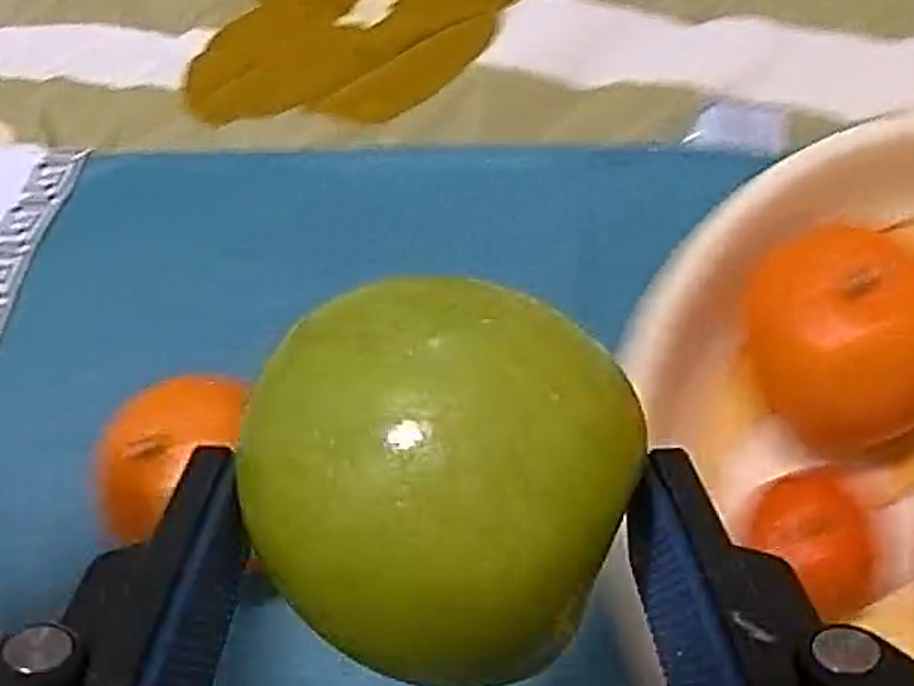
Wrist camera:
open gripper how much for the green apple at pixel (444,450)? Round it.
Around 0.04 m across.
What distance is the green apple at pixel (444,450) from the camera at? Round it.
The green apple at pixel (444,450) sits about 0.09 m away.
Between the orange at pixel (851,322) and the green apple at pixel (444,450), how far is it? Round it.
About 0.14 m.
